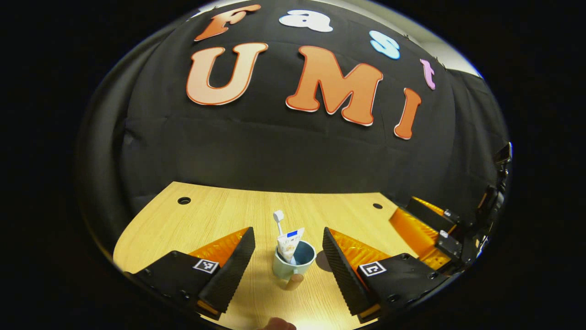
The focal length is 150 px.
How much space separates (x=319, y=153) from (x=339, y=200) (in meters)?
0.280

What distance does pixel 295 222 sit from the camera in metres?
0.484

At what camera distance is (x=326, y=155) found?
0.636 meters

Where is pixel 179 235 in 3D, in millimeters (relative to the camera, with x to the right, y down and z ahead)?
(-338, 227, 296)

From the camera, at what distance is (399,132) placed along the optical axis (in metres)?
0.625

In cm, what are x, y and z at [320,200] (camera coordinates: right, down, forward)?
(13.2, 17.0, 65.4)

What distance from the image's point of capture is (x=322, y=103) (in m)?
0.534

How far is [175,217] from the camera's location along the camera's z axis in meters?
0.362

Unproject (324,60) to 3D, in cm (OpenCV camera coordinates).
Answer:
(13.5, -51.5, 44.5)

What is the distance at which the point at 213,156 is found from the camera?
576 mm

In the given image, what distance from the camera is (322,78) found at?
19.03 inches

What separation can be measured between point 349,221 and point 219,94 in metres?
0.781

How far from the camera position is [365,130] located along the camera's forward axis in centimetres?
60.4

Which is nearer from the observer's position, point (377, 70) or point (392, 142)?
point (377, 70)

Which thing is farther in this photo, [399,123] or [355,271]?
[399,123]

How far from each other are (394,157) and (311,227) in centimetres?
65.1

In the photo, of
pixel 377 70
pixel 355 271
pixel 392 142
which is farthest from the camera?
pixel 392 142

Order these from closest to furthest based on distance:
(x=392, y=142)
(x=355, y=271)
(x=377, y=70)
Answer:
1. (x=355, y=271)
2. (x=377, y=70)
3. (x=392, y=142)

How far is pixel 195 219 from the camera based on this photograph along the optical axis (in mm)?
388

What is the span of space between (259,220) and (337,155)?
17.94 inches

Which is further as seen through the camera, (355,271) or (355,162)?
(355,162)

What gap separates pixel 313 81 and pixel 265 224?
0.636m

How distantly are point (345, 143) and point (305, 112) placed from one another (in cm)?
23.5
